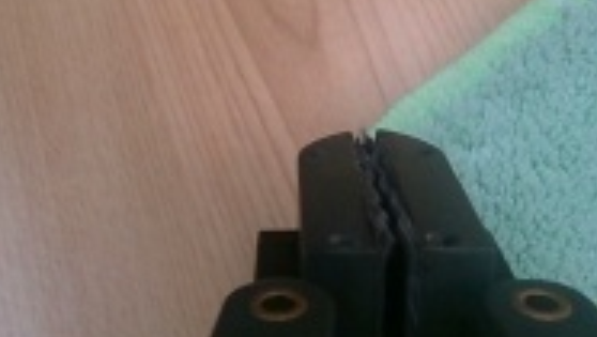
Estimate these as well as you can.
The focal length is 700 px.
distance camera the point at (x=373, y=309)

7.8 cm

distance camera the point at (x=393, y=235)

8.3 cm

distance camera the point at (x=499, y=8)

15.3 cm

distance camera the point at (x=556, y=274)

13.2 cm

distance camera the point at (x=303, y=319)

7.0 cm

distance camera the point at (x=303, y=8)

15.7 cm

